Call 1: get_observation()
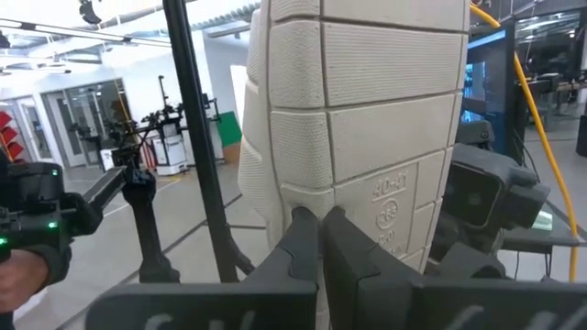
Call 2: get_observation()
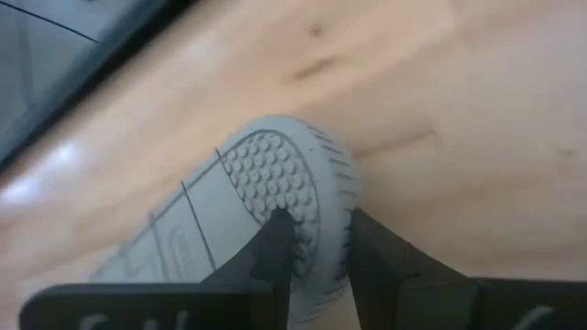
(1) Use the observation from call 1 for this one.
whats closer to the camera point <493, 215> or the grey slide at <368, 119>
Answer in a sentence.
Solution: The grey slide at <368, 119> is closest.
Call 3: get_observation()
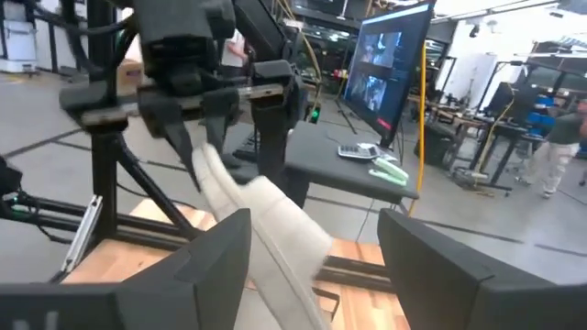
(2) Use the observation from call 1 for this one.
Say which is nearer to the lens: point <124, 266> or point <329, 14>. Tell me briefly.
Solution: Going with point <329, 14>.
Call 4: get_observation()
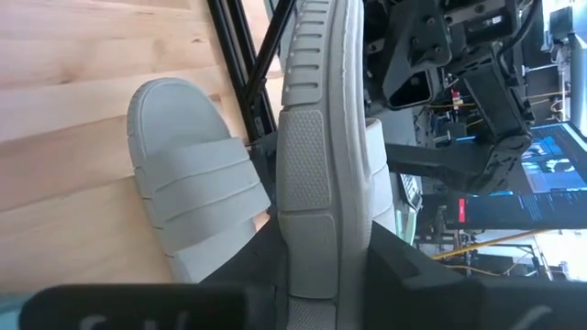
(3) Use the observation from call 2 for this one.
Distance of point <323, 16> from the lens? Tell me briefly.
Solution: Depth: 15.0 cm.
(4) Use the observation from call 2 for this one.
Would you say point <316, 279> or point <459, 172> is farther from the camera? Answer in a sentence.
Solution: Point <459, 172> is further.
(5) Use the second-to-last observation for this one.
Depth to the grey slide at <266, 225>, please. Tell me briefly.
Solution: 19.9 cm from the camera.
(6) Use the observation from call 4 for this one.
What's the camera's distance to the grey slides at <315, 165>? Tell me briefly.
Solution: About 8.2 cm.
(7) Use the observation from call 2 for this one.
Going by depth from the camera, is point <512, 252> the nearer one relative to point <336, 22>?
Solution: Yep.
